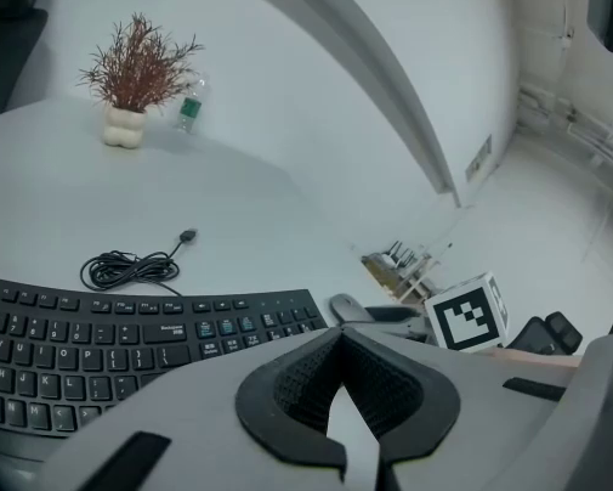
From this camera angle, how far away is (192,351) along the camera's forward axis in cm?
12.6

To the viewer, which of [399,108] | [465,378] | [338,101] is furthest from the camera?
[399,108]

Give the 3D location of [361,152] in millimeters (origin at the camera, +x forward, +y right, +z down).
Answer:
(982, 312, -556)

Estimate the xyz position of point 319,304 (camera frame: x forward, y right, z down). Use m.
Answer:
(0.268, 0.019, 0.088)

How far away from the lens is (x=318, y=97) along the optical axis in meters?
0.690

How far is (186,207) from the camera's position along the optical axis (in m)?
0.281

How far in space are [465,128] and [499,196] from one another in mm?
1507

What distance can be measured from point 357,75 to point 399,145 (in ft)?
1.903

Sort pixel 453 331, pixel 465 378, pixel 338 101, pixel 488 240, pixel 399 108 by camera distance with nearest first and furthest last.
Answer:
1. pixel 465 378
2. pixel 453 331
3. pixel 338 101
4. pixel 399 108
5. pixel 488 240

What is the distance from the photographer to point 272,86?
1.962ft

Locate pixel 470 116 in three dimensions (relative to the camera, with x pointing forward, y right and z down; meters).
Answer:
(0.883, 1.224, -1.015)

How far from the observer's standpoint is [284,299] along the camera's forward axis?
0.220m

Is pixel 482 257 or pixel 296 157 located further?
pixel 482 257

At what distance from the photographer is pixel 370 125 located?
0.881 m

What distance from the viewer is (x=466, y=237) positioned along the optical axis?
191.4 cm

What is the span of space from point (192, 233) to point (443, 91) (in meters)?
1.354

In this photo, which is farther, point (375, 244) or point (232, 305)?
point (375, 244)

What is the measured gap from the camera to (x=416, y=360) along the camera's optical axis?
0.195ft

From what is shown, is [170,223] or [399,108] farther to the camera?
[399,108]

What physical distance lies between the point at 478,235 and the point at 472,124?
153.4 centimetres

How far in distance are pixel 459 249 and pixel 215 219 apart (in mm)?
2770

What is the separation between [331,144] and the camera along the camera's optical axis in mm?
881

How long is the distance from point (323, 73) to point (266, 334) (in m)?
0.947
